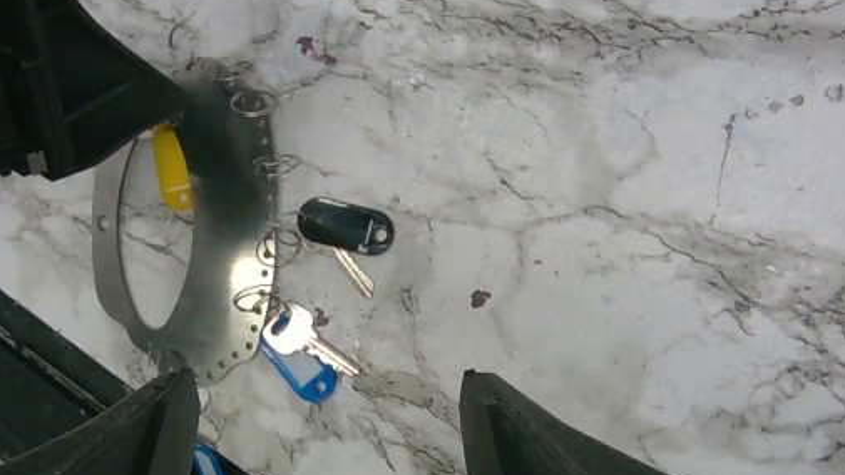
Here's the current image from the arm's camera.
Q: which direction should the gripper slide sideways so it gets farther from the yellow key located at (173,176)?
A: right
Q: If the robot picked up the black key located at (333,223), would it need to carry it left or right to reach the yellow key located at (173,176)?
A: left
